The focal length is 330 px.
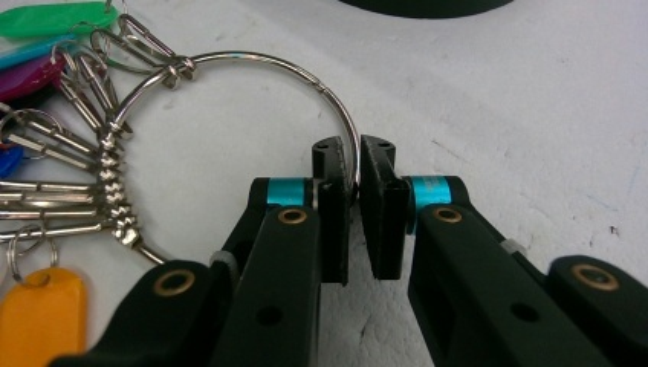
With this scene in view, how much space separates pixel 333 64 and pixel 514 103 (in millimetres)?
72

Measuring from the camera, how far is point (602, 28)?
14.8cm

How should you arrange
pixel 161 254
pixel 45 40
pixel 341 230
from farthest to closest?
pixel 45 40
pixel 161 254
pixel 341 230

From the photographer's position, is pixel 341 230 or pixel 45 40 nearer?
pixel 341 230

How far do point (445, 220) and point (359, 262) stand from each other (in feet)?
0.127

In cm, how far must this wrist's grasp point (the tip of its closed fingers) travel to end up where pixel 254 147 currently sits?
3.9

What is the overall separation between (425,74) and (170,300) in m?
0.122

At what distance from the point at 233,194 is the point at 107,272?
4.3cm

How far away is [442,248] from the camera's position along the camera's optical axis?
2.42 inches

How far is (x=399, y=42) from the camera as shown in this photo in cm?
14.0

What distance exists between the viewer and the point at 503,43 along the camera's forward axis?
142 mm

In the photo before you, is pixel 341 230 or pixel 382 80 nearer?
pixel 341 230

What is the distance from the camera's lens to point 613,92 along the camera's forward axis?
0.132m

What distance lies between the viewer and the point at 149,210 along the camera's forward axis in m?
0.106

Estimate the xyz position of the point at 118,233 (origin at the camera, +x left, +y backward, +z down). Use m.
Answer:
(0.062, -0.099, 0.015)

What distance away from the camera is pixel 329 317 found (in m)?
0.095

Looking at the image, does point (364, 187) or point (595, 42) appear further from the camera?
point (595, 42)

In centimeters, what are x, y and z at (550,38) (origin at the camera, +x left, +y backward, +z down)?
(-9.9, -14.4, -6.3)

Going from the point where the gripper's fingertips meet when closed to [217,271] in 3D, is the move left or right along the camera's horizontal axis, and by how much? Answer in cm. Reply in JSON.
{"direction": "left", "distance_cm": 2.8}

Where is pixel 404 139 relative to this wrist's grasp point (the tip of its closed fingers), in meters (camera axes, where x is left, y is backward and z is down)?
(-0.020, -0.008, -0.022)

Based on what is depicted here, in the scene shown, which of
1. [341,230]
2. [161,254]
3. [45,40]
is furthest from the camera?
[45,40]

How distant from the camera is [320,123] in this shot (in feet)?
0.401

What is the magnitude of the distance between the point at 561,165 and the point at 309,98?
9.4 cm

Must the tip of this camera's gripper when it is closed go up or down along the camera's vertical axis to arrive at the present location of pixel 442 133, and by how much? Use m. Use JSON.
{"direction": "up", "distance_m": 0.025}

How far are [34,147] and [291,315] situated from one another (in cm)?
11.3

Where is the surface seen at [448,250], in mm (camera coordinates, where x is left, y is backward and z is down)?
(-23, -61, 12)

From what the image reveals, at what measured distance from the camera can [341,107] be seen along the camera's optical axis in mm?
123
